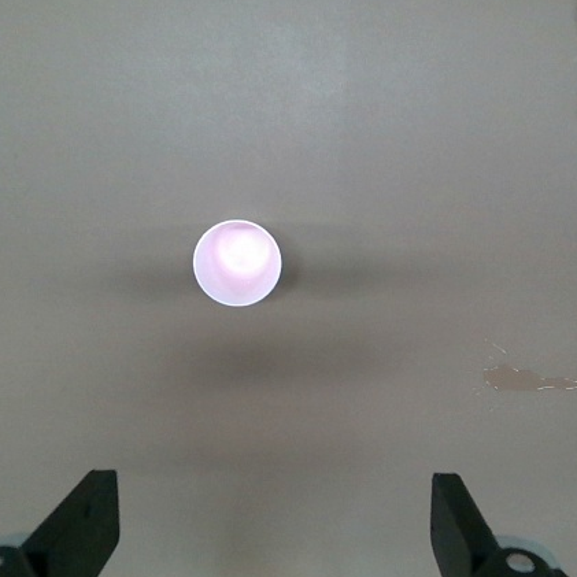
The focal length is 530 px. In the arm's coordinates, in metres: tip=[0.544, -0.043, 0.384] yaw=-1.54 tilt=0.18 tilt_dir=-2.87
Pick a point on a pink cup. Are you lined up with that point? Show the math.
Pink cup: at (239, 261)
Going straight down, the gripper lands at: (284, 247)
Offset right in the image ≈ -0.045 m
Offset up in the image ≈ -0.011 m
Image right, in the arm's axes = (cos(yaw), sin(yaw)) = (cos(-1.54), sin(-1.54)) = (0.031, -1.000)
Image up, in the arm's axes = (-sin(yaw), cos(yaw)) = (1.000, 0.031)
Move = offset right · image right + offset up · image up = -0.045 · (0.031, -1.000) + (-0.011) · (1.000, 0.031) = (-0.012, 0.045) m
New position = tip + move = (0.544, -0.043) + (-0.012, 0.045) = (0.532, 0.002) m
Length of the move = √((-0.012)² + 0.045²) = 0.047 m
Lined up (within 0.02 m)? 0.047 ≥ 0.02, so no
